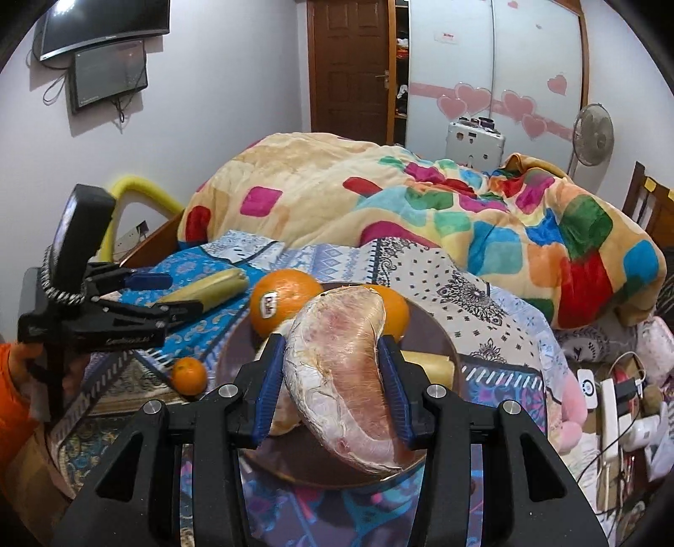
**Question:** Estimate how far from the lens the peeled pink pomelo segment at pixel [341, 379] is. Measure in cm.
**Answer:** 9.8cm

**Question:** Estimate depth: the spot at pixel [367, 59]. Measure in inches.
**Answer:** 70.2in

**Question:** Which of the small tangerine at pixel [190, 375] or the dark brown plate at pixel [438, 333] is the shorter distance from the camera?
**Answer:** The small tangerine

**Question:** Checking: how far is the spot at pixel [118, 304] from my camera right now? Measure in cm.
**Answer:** 15.4cm

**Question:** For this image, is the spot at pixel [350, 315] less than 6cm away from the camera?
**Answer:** No

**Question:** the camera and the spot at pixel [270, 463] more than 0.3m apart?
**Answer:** No

